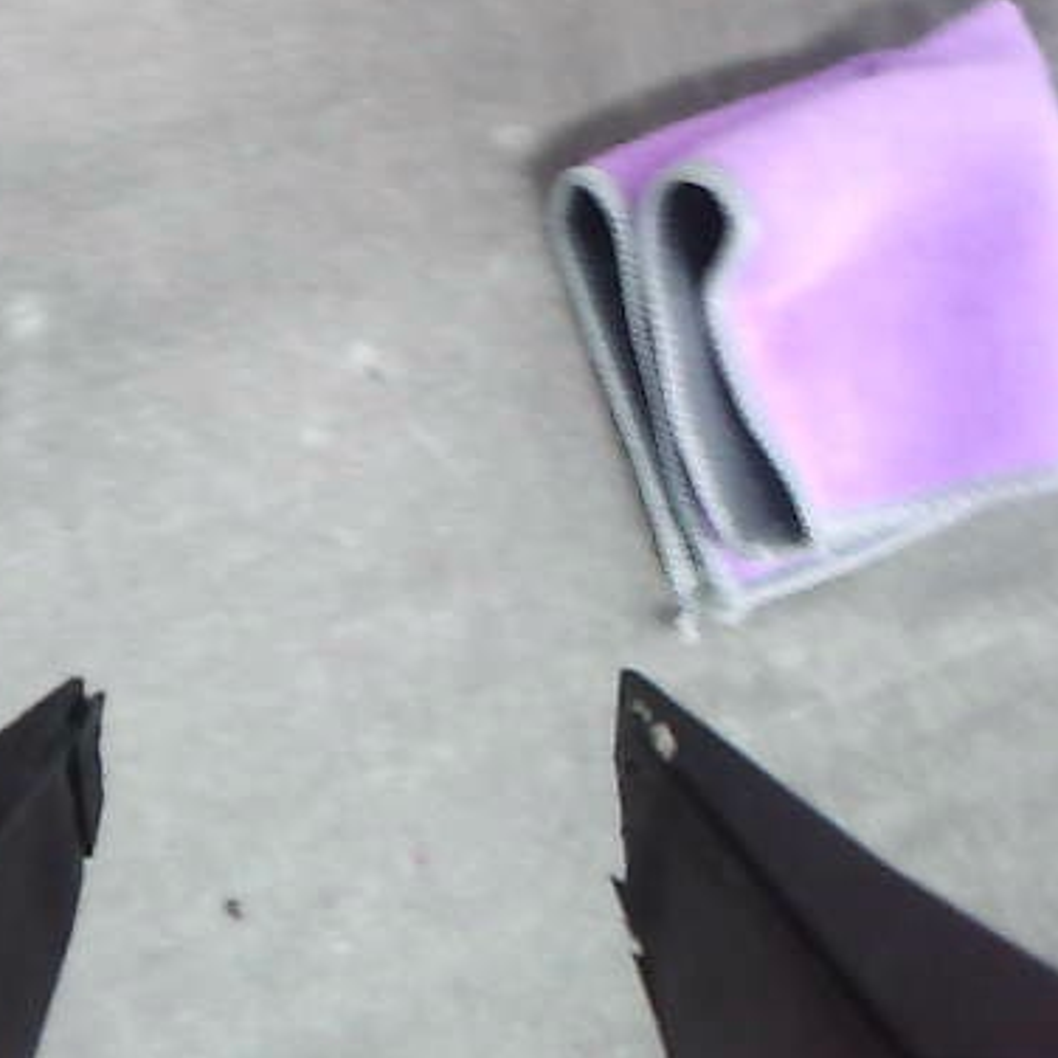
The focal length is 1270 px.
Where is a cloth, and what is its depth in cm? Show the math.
Location: (839, 279)
Edge pixels: (770, 90), (935, 527)
Size in the image = sqrt((935 - 770)^2 + (527 - 90)^2) = 467 px
Physical size ≈ 11.9 cm
Depth = focal length * physical size / size in the image = 1270 * 11.9 / 467 = 32.4 cm
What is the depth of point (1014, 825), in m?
0.332
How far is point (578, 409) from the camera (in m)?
0.317
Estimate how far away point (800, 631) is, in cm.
32.4
